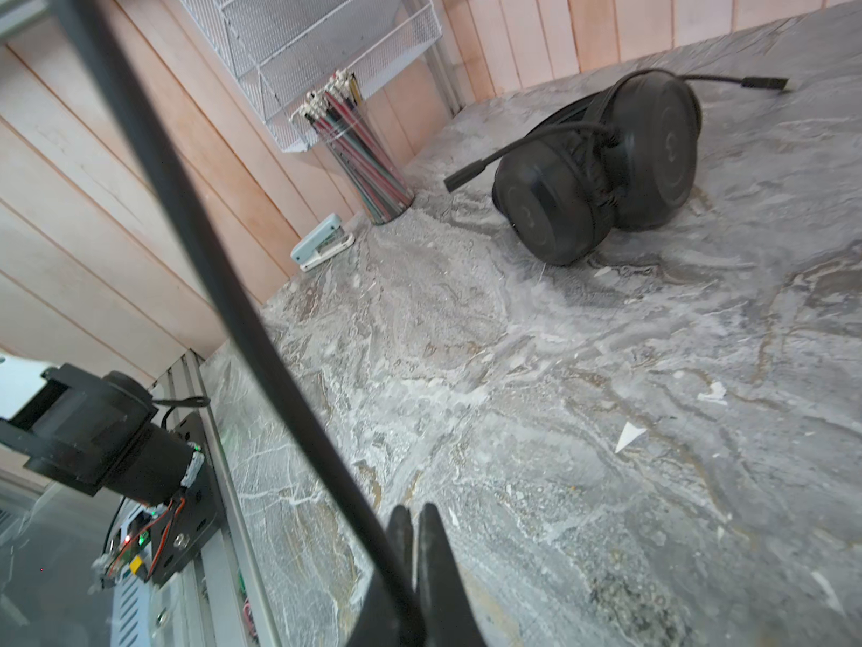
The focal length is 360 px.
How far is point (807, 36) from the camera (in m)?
0.346
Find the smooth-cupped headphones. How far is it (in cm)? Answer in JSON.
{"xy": [600, 169], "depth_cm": 24.7}
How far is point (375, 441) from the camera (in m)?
0.295
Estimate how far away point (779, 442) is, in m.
0.169
